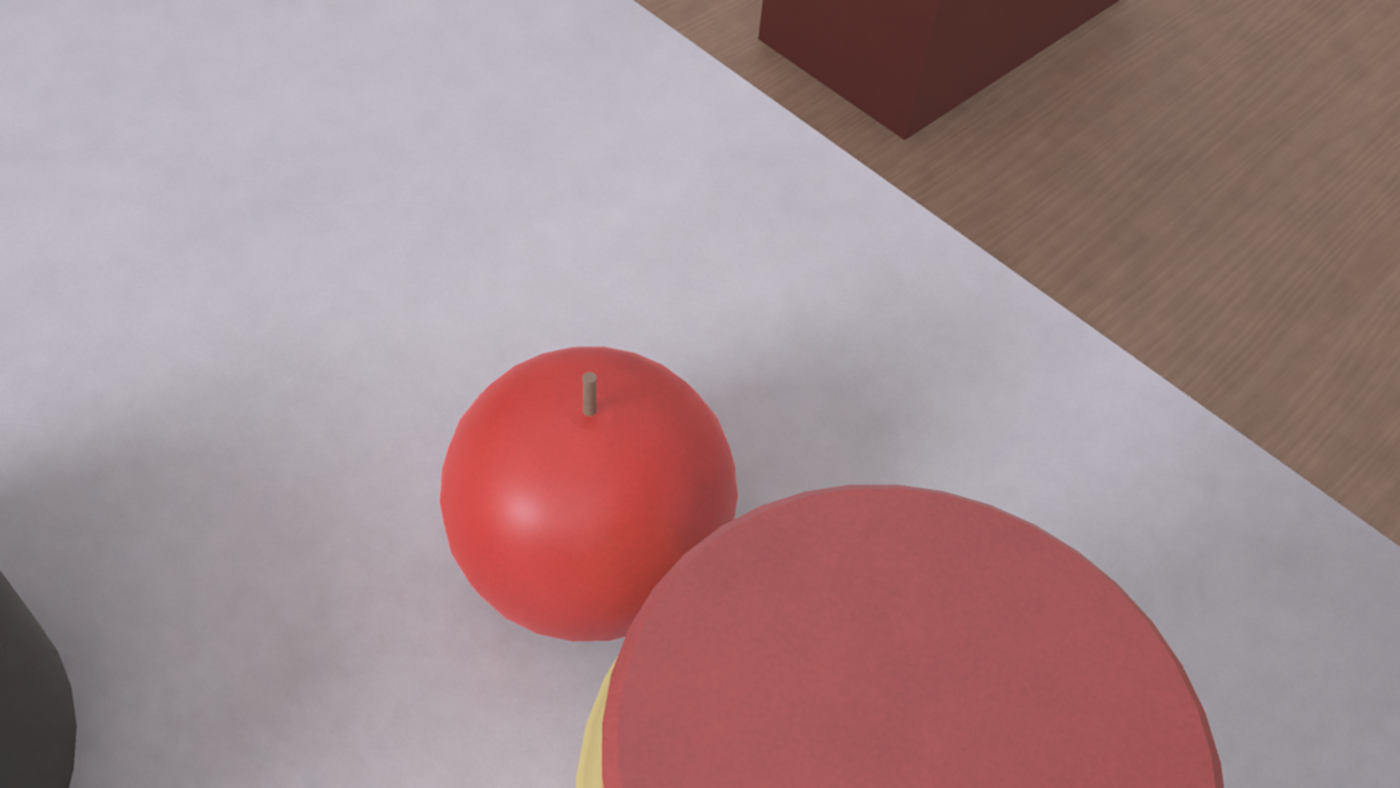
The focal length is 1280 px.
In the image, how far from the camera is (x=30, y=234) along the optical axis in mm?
333

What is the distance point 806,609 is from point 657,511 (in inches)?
2.71

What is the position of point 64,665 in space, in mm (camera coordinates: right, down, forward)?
(-130, 55, 261)

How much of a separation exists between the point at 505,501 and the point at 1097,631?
0.110 m

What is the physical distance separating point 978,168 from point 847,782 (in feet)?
4.896

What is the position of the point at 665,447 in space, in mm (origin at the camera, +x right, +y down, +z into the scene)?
(-6, 10, 240)

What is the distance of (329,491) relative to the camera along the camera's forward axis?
0.954 feet

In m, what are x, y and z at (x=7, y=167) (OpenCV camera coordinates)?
(-0.188, -0.061, 0.347)

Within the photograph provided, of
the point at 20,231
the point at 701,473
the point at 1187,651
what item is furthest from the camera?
the point at 20,231

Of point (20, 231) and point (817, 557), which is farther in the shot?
point (20, 231)

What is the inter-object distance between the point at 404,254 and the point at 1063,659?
221 mm

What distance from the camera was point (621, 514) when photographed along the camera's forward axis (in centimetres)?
23.4

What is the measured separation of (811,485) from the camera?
11.82 inches

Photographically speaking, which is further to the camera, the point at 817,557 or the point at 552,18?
the point at 552,18

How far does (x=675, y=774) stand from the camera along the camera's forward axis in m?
0.156

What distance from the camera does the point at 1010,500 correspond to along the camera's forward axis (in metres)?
0.301

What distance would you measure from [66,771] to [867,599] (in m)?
0.167

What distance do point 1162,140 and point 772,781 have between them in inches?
64.12

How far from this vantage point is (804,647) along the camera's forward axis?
6.61 inches

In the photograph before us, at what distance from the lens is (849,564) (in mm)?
176

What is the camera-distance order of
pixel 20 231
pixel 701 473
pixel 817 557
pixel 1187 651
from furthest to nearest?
pixel 20 231 → pixel 1187 651 → pixel 701 473 → pixel 817 557

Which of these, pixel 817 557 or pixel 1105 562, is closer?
pixel 817 557

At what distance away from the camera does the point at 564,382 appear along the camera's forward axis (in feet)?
0.804
